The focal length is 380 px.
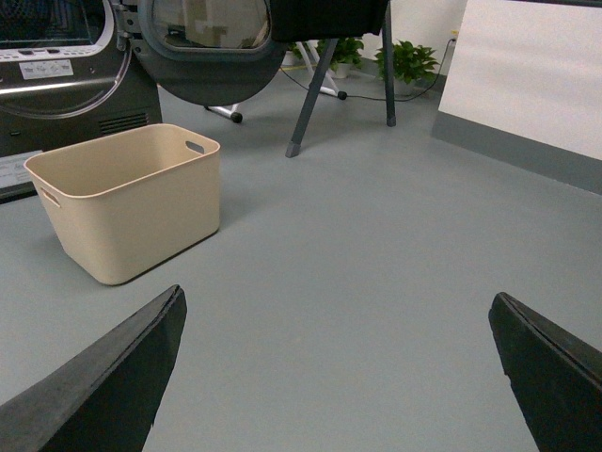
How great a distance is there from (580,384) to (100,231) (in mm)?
833

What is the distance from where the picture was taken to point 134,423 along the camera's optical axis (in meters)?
0.077

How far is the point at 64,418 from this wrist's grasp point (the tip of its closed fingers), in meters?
0.065

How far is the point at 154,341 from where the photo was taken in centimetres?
8.1

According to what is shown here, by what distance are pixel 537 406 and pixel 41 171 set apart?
3.263 feet

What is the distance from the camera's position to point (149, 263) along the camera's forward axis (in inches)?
34.74

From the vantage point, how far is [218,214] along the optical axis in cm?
101.9

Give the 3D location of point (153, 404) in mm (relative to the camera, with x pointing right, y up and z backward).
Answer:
(-33, -39, -85)

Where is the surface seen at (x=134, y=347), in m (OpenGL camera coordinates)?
(-0.033, -0.023, -0.074)

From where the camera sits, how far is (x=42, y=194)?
0.782 metres

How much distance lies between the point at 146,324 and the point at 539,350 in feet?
0.280

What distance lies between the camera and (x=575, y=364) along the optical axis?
72 mm

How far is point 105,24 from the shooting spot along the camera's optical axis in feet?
3.651

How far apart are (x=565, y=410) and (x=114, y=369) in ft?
0.290

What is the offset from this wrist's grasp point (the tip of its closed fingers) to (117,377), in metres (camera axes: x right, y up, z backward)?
(-0.044, -0.009, 0.033)

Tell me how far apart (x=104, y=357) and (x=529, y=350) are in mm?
90

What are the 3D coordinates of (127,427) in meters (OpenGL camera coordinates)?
(-0.035, -0.039, -0.074)

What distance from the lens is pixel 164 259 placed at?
0.914 metres

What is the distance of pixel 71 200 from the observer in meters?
0.713
